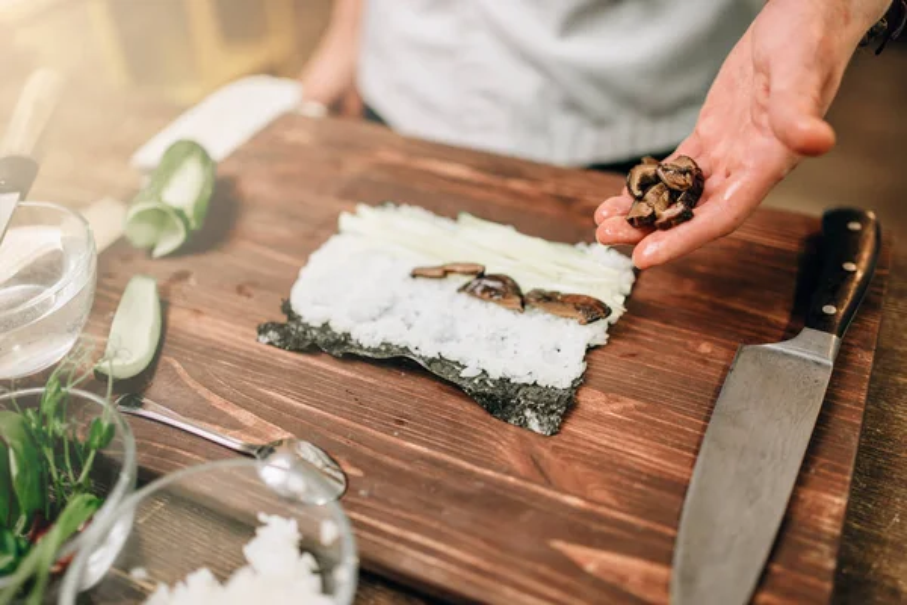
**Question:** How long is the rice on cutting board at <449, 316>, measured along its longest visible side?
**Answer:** 18.6 centimetres.

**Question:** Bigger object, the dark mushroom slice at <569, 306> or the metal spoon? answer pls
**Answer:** The metal spoon.

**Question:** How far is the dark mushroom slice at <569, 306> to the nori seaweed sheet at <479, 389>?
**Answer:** 8.2 centimetres.

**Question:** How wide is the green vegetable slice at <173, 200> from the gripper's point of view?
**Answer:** 4.4 centimetres.

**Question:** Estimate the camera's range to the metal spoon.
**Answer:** 52.7 centimetres.

